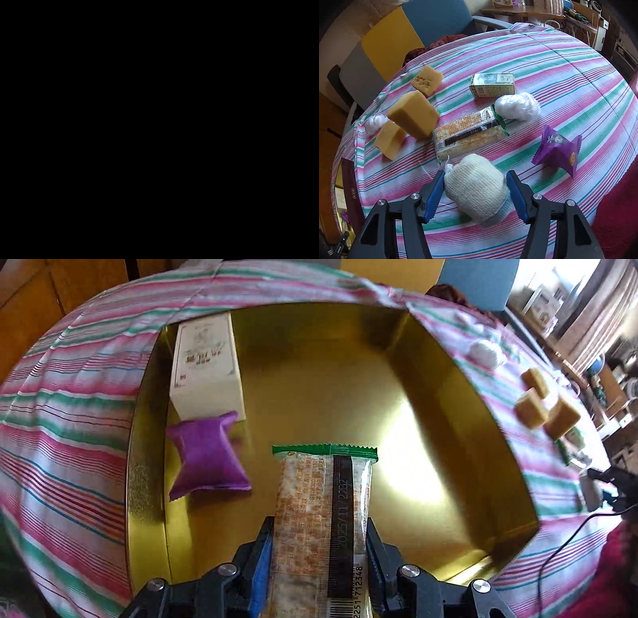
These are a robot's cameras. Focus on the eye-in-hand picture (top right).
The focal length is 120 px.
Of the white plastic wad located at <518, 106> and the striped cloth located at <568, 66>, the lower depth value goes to the white plastic wad.
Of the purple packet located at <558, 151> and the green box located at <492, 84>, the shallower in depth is the purple packet.
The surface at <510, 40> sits 269 mm from the camera.
